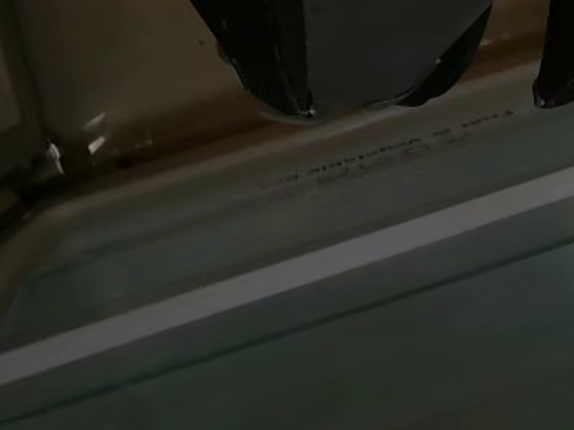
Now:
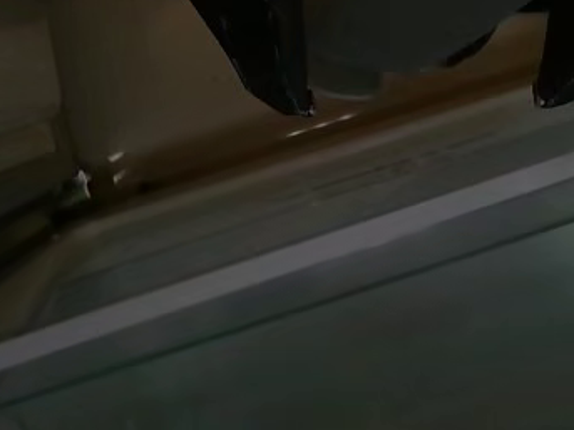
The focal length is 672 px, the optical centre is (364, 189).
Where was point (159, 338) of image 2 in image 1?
[136, 361]
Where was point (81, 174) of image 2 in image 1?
[52, 148]
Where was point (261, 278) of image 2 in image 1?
[254, 295]
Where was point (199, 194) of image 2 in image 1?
[183, 172]
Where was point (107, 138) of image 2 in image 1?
[80, 106]
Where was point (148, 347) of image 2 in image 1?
[123, 370]
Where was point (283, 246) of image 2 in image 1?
[280, 258]
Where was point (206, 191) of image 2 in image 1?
[190, 169]
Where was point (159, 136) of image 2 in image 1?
[139, 105]
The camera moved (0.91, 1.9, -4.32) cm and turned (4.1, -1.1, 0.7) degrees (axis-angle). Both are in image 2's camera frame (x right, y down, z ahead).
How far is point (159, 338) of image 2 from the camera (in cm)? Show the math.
In image 1: (136, 361)
Lens distortion: small
With the camera's turn undone = (136, 361) rotated by (-4.1, 1.1, -0.7) degrees = (148, 415)
Shift in y = 415 − 338 = 77 px
Pixels from centre = 415 − 189 = 226 px
Depth = (focal length × move down − pixels from centre × move ahead) ÷ shift = (672 × 1.9 − 226 × (-4.32)) ÷ 77 = (1276.8 − (-976.32)) ÷ 77 = 2253.12 ÷ 77 = 29.3 cm
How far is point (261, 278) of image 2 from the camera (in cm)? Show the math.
In image 1: (254, 295)
Lens distortion: small
With the camera's turn undone = (254, 295) rotated by (-4.1, 1.1, -0.7) degrees = (267, 346)
Shift in y = 346 − 278 = 68 px
Pixels from centre = 346 − 189 = 157 px
Depth = (focal length × move down − pixels from centre × move ahead) ÷ shift = (672 × 1.9 − 157 × (-4.32)) ÷ 68 = (1276.8 − (-678.24)) ÷ 68 = 1955.04 ÷ 68 = 28.8 cm
